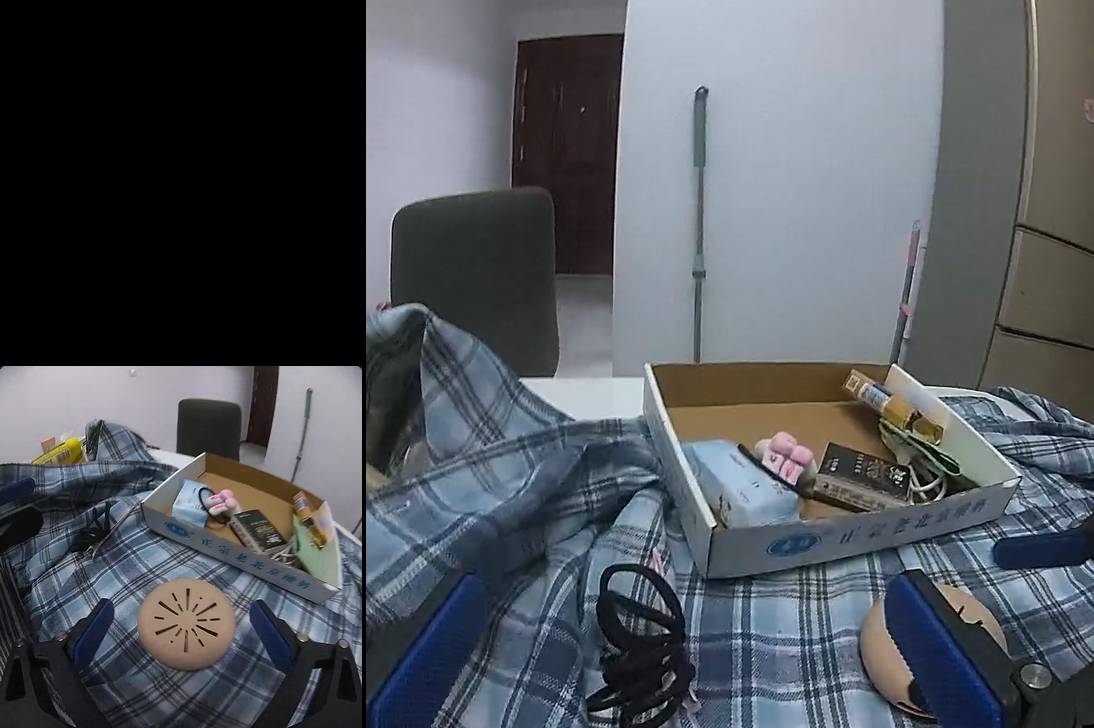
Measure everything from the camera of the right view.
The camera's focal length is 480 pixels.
Is the fridge located at (1054, 174) or the open cardboard box located at (852, 544) the nearer one? Tell me briefly. -> The open cardboard box is nearer.
So how far away from us is the point at (716, 572) in this picture (centimetres)? Tell me briefly. -> Roughly 22.9 cm.
The grey chair located at (474, 267) is how far from the camera (centimetres)? Tell me briefly. -> The camera is 85.6 cm from the grey chair located at (474, 267).
